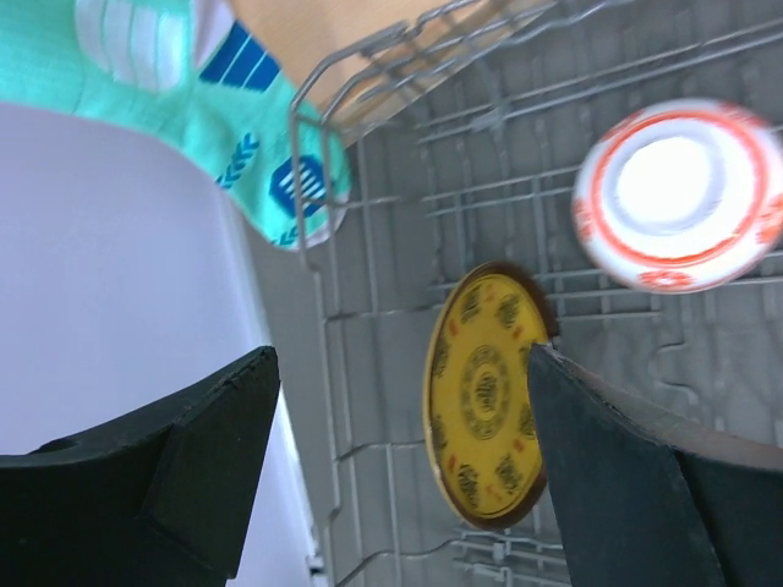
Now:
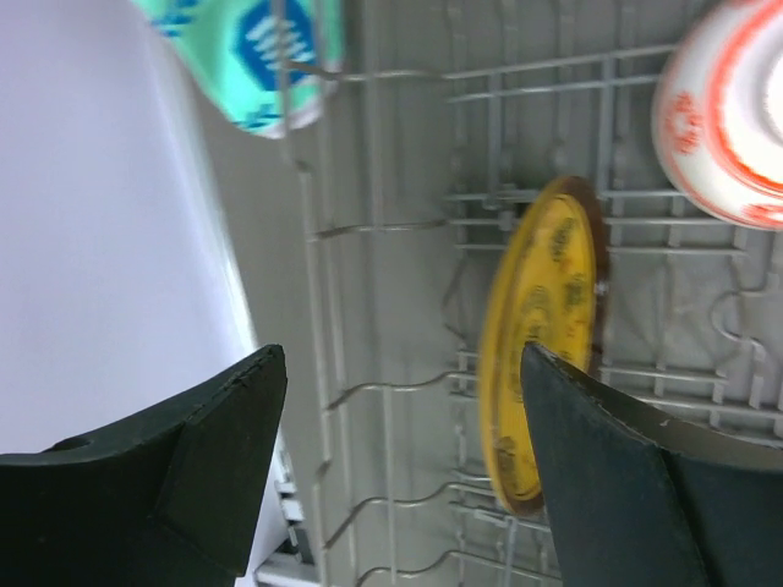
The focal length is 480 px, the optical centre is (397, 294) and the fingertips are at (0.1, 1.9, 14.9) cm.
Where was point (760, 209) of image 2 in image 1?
[648, 276]
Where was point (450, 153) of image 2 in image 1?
[431, 254]
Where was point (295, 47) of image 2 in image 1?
[312, 187]
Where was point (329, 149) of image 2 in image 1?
[335, 255]
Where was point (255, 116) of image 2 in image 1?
[284, 236]
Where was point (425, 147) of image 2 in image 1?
[411, 251]
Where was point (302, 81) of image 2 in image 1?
[319, 210]
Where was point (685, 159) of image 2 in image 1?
[589, 244]
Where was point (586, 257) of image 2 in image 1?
[537, 326]
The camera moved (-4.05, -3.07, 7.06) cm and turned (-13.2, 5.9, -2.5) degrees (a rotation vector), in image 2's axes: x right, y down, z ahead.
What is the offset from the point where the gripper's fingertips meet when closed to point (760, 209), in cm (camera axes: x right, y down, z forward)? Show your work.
In image 1: (648, 276)
Lens distortion: small
With the camera's turn undone = (648, 276) rotated by (13.2, -5.9, 2.5) degrees = (598, 176)
Disparity in x = 598 - 760 = -162 px
Pixels from centre = 598 - 397 = 201 px
Depth = (focal length * move right - pixels from centre * move ahead) / disparity = (480 * (-4.05) - 201 * 7.06) / (-162) = (-1944 - 1419.06) / (-162) = -3363.06 / (-162) = 20.8 cm
Right of the camera ~ 16.0 cm
Down from the camera ~ -3.7 cm
Offset = (right, down, depth) - fingertips = (16.0, -3.7, 20.8) - (0.1, 1.9, 14.9) = (15.9, -5.6, 5.9) cm
Between the fingers? no
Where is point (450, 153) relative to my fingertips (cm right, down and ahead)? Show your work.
In image 1: (431, 254)
Lens distortion: small
With the camera's turn undone = (431, 254) rotated by (13.2, -5.9, 2.5) degrees = (386, 139)
Disparity in x = 386 - 450 = -64 px
Pixels from centre = 386 - 397 = -11 px
Depth = (focal length * move right - pixels from centre * move ahead) / disparity = (480 * (-4.05) - (-11) * 7.06) / (-64) = (-1944 - (-77.66)) / (-64) = -1866.34 / (-64) = 29.2 cm
Right of the camera = (x - centre x) * depth / focal length = (450 - 397) * 29.2 / 480 = 3.2 cm
Down from the camera = (y - centre y) * depth / focal length = (153 - 294) * 29.2 / 480 = -8.6 cm
Offset = (right, down, depth) - fingertips = (3.2, -8.6, 29.2) - (0.1, 1.9, 14.9) = (3.1, -10.5, 14.3) cm
Between the fingers? no
